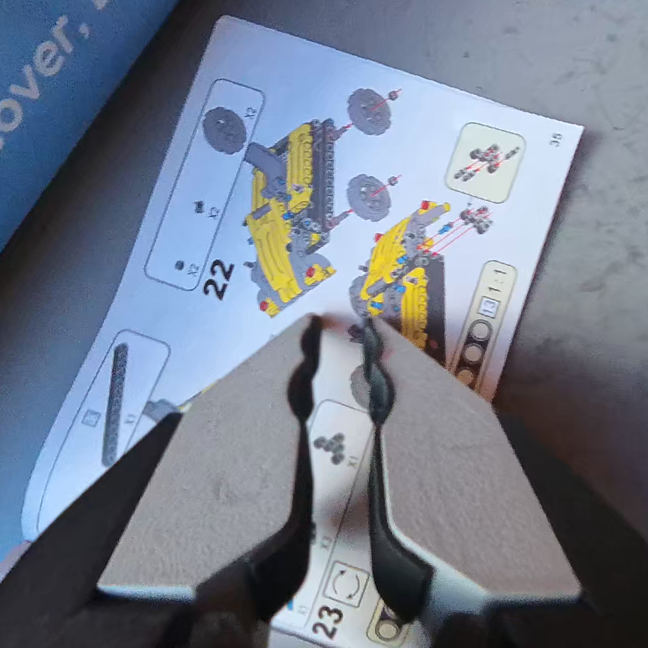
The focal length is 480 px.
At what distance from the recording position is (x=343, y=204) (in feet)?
0.531

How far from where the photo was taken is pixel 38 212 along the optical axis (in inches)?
6.56

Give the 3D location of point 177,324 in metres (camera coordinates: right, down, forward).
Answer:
(-0.046, 0.001, 0.157)

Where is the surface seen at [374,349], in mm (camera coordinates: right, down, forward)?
(13, 7, 118)

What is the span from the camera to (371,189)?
0.162 m

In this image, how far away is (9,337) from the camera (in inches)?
6.32

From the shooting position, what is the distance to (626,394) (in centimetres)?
14.8

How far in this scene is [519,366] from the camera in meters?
0.151

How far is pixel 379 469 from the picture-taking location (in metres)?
0.082

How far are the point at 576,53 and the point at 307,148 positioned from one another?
0.317 feet

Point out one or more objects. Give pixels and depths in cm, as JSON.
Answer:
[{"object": "open instruction booklet", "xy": [329, 143], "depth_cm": 16.5}]

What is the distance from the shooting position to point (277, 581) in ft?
0.226
